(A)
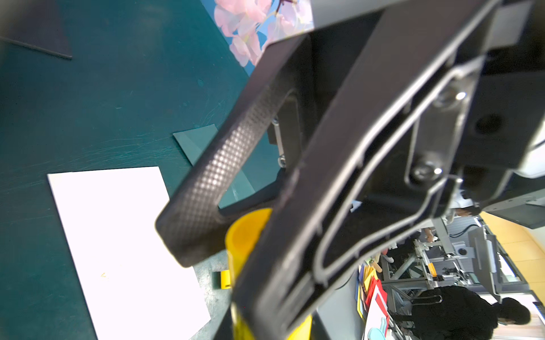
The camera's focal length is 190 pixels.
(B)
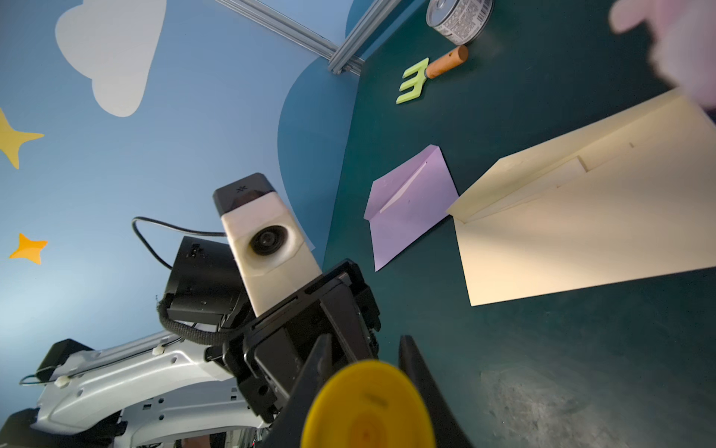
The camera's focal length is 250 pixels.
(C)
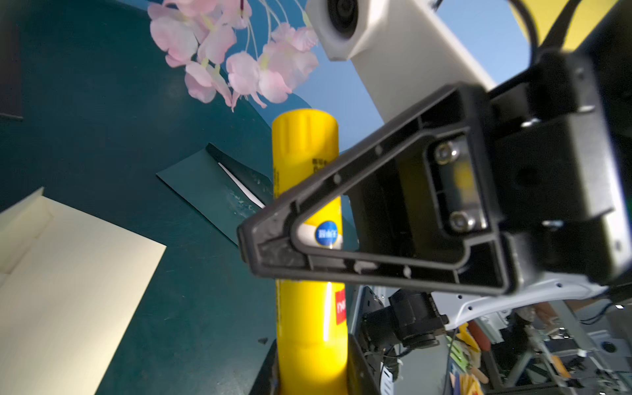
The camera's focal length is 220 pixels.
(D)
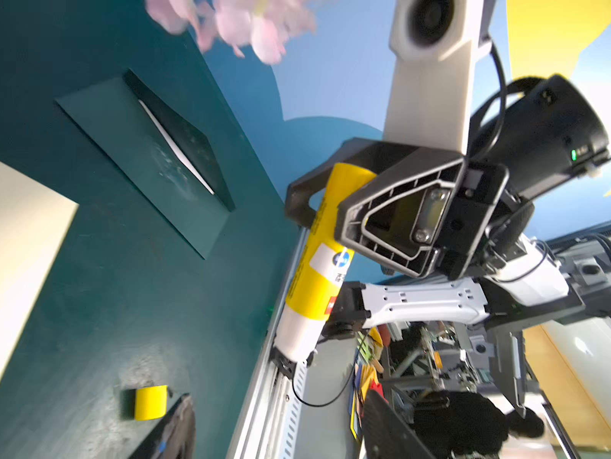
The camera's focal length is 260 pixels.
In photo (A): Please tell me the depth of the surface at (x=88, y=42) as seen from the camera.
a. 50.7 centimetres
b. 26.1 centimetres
b. 26.1 centimetres
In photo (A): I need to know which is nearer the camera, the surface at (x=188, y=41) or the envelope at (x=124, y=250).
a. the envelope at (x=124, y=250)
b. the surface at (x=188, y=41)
a. the envelope at (x=124, y=250)
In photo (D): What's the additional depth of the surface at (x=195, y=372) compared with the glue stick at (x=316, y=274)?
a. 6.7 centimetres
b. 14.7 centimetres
b. 14.7 centimetres
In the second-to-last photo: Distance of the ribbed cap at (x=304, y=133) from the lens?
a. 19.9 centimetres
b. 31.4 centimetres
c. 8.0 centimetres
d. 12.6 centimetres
c. 8.0 centimetres
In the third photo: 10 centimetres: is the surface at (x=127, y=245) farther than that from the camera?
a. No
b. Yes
b. Yes
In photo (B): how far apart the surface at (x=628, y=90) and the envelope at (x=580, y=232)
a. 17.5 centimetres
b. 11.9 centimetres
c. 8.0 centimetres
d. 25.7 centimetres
b. 11.9 centimetres
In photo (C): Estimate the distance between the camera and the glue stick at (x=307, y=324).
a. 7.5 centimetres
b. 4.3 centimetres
a. 7.5 centimetres
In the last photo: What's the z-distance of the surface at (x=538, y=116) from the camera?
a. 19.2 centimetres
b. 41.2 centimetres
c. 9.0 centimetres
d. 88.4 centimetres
a. 19.2 centimetres
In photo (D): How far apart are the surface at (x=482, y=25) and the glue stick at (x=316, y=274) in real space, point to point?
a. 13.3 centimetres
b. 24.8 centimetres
a. 13.3 centimetres
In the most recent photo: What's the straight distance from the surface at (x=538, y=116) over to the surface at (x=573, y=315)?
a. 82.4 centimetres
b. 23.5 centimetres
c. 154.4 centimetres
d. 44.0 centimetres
d. 44.0 centimetres
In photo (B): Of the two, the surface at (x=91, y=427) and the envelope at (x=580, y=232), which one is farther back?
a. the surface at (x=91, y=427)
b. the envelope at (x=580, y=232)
a. the surface at (x=91, y=427)
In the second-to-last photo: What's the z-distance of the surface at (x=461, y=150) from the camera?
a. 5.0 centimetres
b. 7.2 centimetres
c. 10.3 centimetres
b. 7.2 centimetres
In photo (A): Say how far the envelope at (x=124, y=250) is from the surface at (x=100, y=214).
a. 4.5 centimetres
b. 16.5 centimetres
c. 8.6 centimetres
a. 4.5 centimetres
